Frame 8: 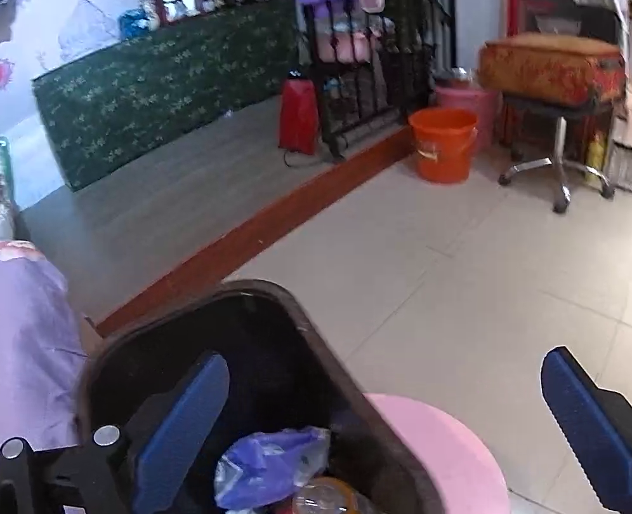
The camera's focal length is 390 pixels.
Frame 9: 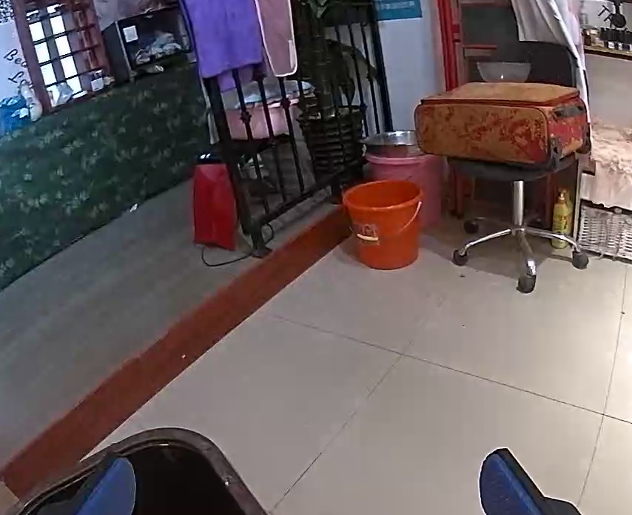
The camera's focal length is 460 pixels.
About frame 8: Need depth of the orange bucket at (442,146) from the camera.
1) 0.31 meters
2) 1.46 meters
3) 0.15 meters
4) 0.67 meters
2
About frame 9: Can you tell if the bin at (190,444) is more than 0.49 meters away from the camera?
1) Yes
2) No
2
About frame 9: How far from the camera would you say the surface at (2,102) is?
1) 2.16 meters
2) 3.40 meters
1
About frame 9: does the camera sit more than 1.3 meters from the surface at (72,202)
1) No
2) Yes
2
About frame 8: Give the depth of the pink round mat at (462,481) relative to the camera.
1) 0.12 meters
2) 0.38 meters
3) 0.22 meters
2
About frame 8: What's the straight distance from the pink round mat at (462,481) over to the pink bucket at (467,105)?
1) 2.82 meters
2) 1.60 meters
2
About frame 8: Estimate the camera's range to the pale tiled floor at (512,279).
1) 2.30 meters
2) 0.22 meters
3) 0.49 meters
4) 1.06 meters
4
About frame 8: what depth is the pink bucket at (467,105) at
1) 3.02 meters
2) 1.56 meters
2
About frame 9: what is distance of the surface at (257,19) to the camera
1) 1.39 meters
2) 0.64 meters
1
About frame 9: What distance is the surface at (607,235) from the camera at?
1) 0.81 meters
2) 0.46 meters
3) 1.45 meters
3
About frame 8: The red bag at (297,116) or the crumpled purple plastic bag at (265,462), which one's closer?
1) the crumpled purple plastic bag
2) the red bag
1
